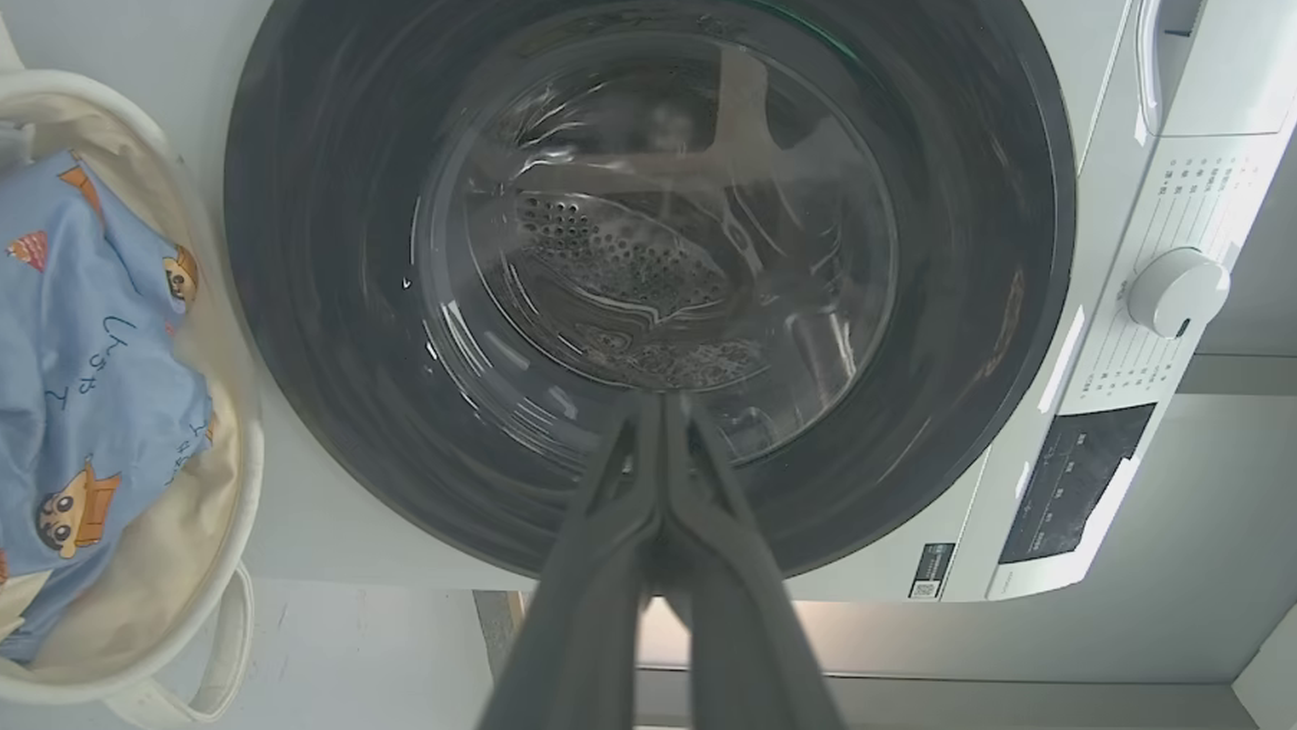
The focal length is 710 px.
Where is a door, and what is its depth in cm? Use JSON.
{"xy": [651, 206], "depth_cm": 47.0}
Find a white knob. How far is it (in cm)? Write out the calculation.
Position in the image: (1178, 292)
Endpoints: (1149, 331), (1201, 253)
Size in pixels = √((1201 − 1149)² + (331 − 253)²) = 94 px
Real size ≈ 5.7 cm
Distance = focal length × real size / size in pixels = 710 × 5.7 / 94 = 43.1 cm
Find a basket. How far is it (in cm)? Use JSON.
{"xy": [249, 464], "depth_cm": 47.6}
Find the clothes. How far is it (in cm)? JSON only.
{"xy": [19, 364], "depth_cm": 33.9}
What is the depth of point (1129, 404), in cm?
51.6
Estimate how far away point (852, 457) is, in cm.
50.0
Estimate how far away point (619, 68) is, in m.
0.414
